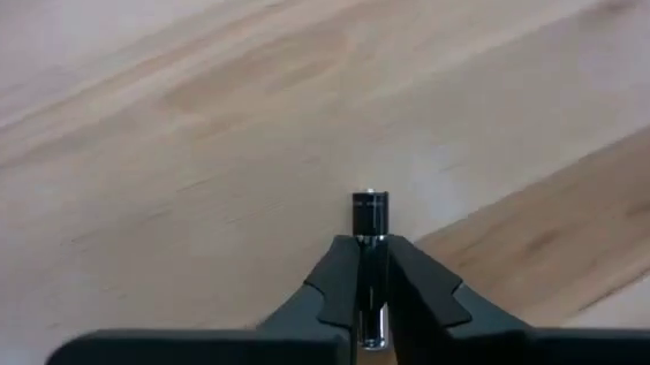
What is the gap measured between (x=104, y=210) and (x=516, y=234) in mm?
114

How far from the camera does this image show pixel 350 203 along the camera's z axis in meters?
0.103

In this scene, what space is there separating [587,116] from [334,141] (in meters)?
0.077

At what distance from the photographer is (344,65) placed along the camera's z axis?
0.104 metres

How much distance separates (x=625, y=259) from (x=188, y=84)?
5.41 inches

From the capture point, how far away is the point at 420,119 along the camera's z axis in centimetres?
10.5

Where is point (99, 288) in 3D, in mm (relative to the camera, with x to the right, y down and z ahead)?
(-59, 28, 99)

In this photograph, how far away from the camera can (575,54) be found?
0.108 m

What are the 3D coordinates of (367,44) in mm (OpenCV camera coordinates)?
(12, -39, 104)

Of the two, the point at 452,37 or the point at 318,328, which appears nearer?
the point at 318,328

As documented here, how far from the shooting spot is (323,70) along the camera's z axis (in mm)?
103

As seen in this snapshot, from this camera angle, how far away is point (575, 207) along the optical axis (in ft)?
0.353

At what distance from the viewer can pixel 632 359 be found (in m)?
0.034

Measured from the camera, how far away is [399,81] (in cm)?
10.5

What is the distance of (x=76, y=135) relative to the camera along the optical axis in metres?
0.099

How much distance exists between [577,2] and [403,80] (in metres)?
0.059

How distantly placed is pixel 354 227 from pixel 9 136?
92 mm

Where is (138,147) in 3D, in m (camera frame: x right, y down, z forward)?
(-0.049, -0.009, 0.100)

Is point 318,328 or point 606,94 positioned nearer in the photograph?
point 318,328

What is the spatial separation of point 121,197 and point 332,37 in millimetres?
71

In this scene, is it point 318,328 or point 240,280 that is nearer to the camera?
point 318,328
